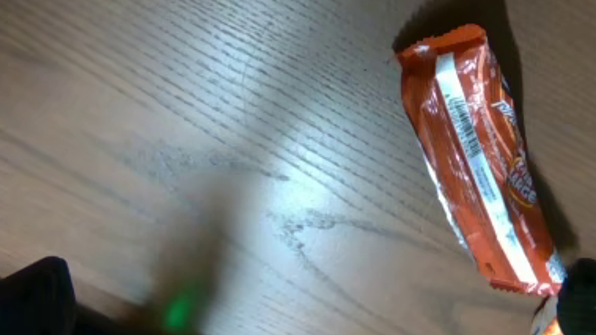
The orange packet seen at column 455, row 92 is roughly 4.7cm across.
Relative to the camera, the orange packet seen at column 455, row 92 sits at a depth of 23.4cm.
